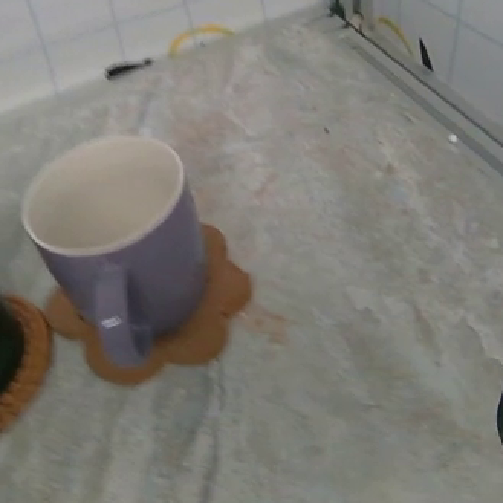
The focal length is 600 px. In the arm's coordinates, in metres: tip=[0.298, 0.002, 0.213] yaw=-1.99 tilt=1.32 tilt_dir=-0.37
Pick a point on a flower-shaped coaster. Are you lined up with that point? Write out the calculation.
Flower-shaped coaster: pixel (208, 312)
Where the gripper would land if it went straight down: below the picture
Error right in the picture ≈ -0.042 m
Error up in the picture ≈ 0.161 m
Picture right, in the arm's axes = (cos(yaw), sin(yaw)) = (cos(-1.99), sin(-1.99)) = (-0.407, -0.913)
Picture up, in the arm's axes = (-sin(yaw), cos(yaw)) = (0.913, -0.407)
Move = error right * picture right + error up * picture up = -0.042 * (-0.407, -0.913) + 0.161 * (0.913, -0.407) = (0.164, -0.027) m
New position = tip + move = (0.298, 0.002) + (0.164, -0.027) = (0.462, -0.025) m
Length of the move = sqrt(0.164^2 + (-0.027)^2) = 0.166 m
Lined up (within 0.02 m)? 0.166 >= 0.02, so no
